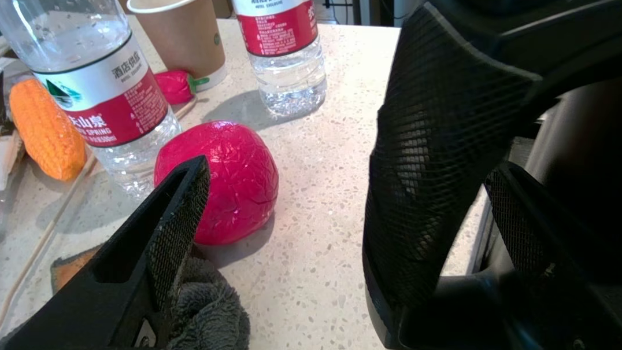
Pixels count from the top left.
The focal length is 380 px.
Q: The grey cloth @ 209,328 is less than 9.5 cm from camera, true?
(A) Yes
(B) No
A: (B)
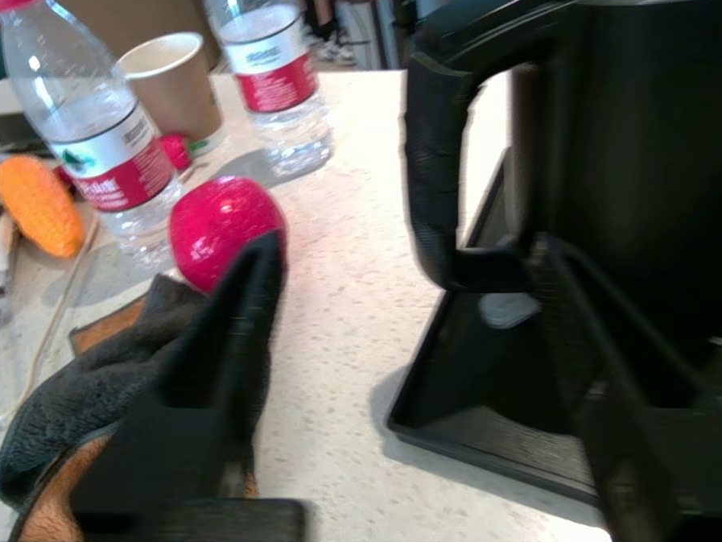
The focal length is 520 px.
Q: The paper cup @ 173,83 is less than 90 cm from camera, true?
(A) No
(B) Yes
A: (B)
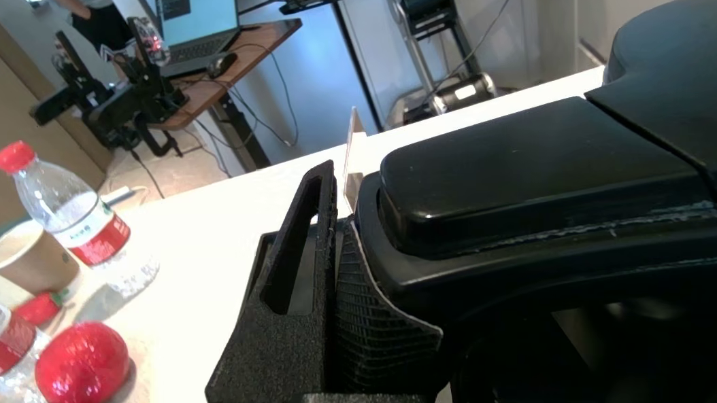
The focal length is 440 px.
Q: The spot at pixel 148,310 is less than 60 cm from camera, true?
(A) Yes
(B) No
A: (A)
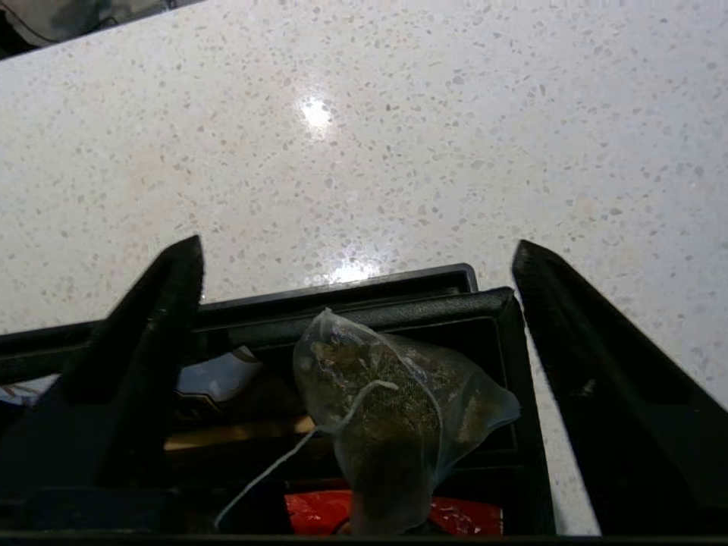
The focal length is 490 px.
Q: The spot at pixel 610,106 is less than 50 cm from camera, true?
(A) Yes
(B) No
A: (A)
